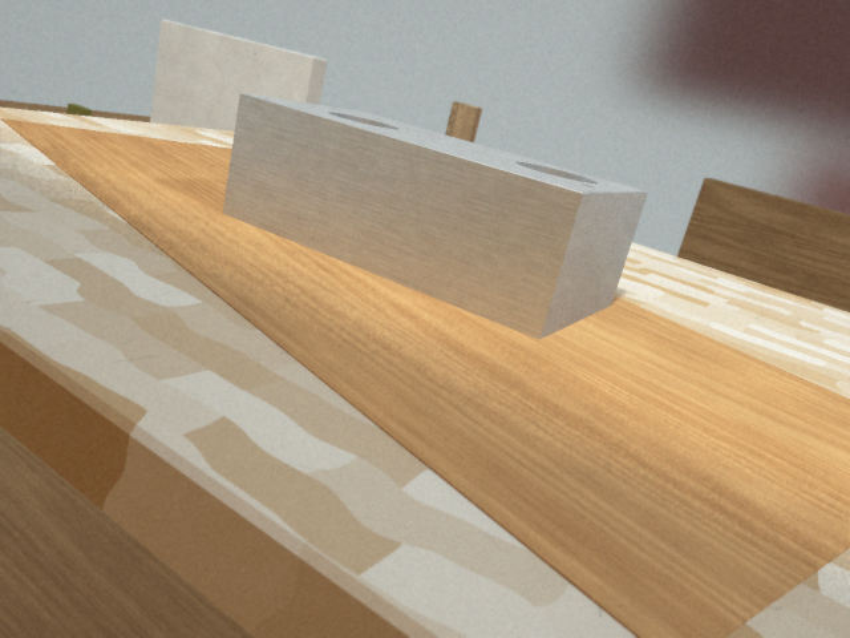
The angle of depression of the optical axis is 18 degrees.
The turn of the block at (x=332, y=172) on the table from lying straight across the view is 31 degrees.
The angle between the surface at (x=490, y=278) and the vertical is 0 degrees.
